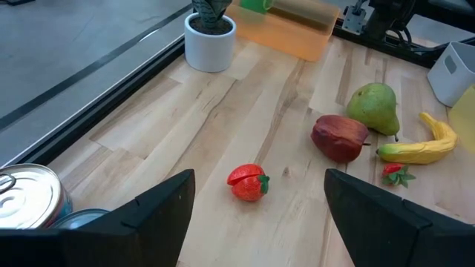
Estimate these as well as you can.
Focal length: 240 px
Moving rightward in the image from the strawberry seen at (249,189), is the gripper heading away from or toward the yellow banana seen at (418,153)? toward
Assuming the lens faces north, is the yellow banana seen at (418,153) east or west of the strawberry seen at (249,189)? east
